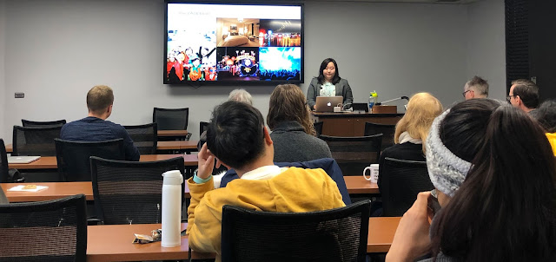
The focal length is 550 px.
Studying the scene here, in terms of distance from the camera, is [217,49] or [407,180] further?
[217,49]

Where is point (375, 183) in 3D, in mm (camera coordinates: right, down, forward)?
(572, 308, 3240)

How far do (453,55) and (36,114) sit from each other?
6.70m

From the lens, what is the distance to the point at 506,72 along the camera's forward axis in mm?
7199

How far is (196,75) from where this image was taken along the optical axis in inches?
326

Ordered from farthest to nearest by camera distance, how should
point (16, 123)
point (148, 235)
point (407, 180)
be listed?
point (16, 123) → point (407, 180) → point (148, 235)

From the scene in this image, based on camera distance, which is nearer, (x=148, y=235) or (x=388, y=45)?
(x=148, y=235)

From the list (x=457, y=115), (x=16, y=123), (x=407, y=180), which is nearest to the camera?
(x=457, y=115)

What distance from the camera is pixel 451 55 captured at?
926cm

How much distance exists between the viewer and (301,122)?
10.7ft

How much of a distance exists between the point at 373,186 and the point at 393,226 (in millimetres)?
905

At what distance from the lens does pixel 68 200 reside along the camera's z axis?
178 cm

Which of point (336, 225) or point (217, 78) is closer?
point (336, 225)

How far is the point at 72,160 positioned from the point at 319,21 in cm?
581

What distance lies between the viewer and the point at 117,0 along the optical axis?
827 centimetres

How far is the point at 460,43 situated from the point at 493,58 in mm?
793

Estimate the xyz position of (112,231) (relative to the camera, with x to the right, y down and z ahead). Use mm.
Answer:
(-662, 402, 2215)

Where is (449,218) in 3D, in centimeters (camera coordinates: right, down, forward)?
(29, 15, 95)

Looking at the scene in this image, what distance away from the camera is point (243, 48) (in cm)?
830

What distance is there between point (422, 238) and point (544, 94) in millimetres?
6013

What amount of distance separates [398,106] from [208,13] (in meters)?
3.39

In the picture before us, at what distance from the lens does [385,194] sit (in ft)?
9.64

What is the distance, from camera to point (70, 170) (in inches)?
143
